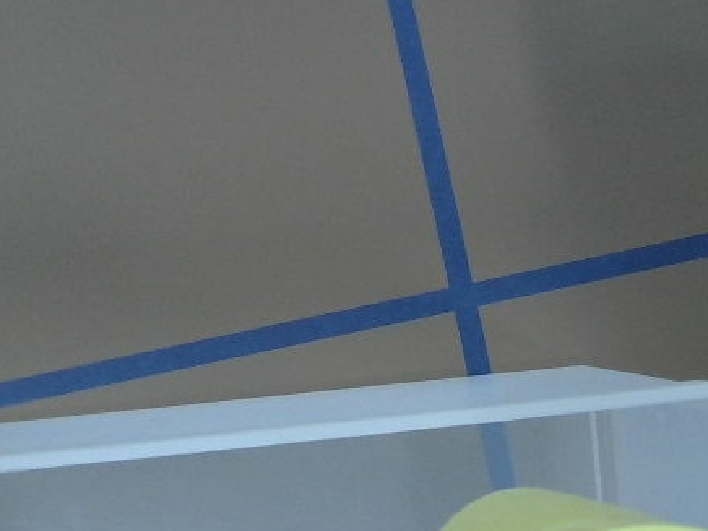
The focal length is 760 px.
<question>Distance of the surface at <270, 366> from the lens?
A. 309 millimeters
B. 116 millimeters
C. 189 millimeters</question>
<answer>A</answer>
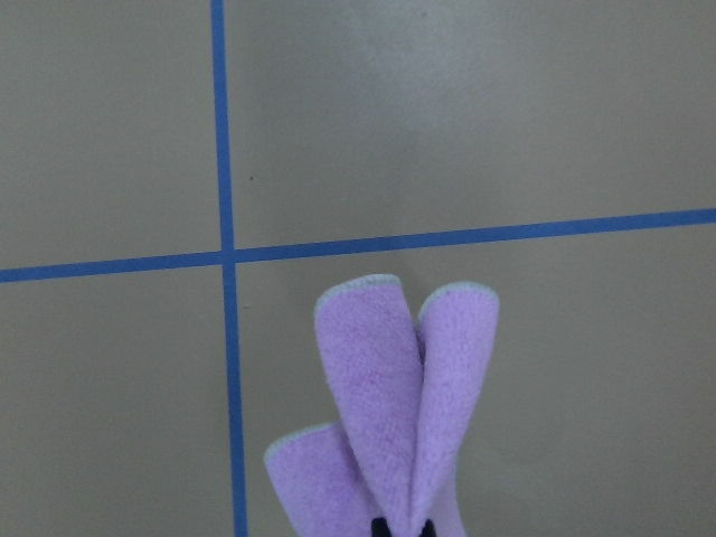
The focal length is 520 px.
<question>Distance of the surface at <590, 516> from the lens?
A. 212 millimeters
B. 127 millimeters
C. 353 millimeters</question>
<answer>C</answer>
